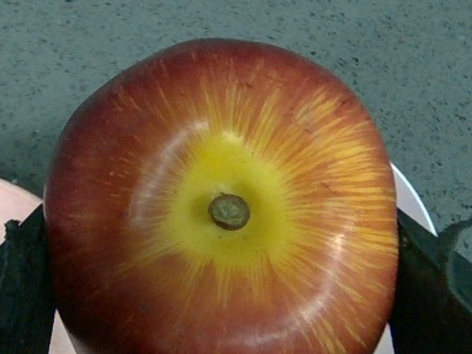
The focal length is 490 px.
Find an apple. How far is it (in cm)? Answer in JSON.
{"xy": [221, 212], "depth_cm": 8.0}
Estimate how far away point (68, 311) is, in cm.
8.5
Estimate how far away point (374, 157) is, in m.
0.086
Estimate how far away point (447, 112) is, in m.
0.264
